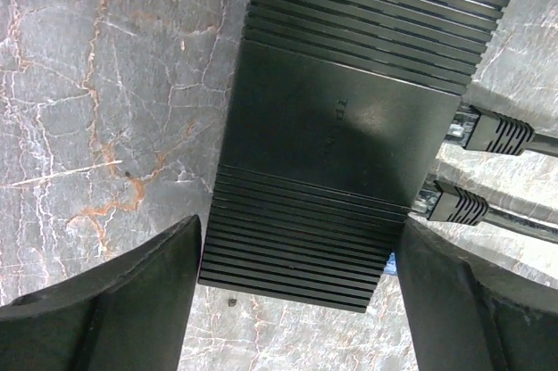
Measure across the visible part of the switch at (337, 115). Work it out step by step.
Actual span ~ 6.4 cm
Edges: (231, 96), (444, 136)
Span in pixels = sqrt((444 - 231)**2 + (136 - 96)**2) = 217 px
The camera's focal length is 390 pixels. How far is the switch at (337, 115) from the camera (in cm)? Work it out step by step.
Depth = focal length * actual span / span in pixels = 390 * 6.4 / 217 = 11.5 cm
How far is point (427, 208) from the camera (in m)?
0.140
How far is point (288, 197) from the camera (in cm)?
12.5
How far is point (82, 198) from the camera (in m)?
0.155
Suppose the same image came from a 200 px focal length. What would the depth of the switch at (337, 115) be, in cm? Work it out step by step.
Depth = focal length * actual span / span in pixels = 200 * 6.4 / 217 = 5.9 cm
